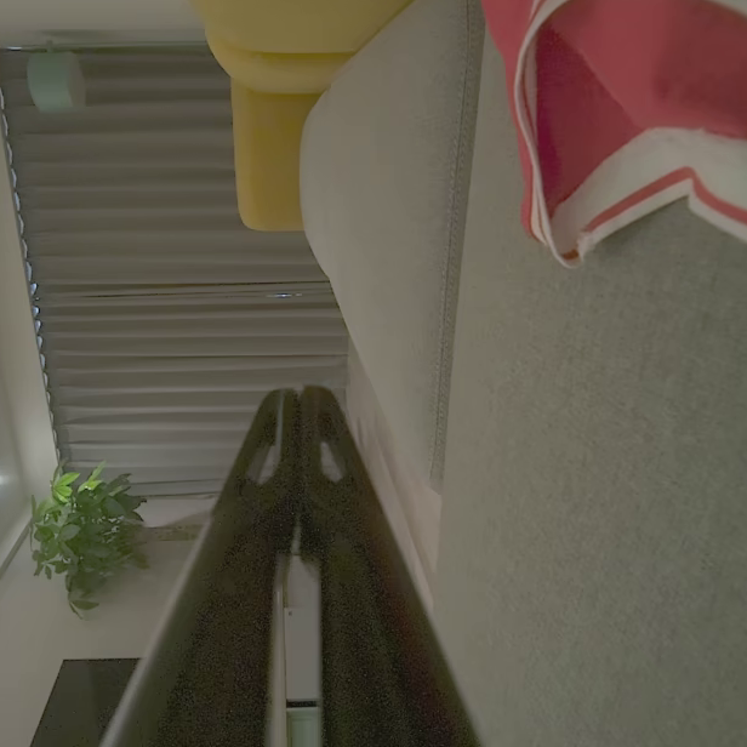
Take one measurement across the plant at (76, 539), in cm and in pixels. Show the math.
Actual span ≈ 71.8 cm
Edges: (37, 570), (133, 494)
Span in the image = √((133 - 37)² + (570 - 494)²) = 122 px
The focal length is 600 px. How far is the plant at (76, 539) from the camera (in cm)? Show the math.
Depth = focal length · actual span / span in the image = 600 · 71.8 / 122 = 353.1 cm
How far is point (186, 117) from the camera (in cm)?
340.6
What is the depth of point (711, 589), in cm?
16.4
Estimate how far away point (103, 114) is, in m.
3.390
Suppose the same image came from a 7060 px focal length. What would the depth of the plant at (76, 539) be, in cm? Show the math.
Depth = focal length · actual span / span in the image = 7060 · 71.8 / 122 = 4155.0 cm
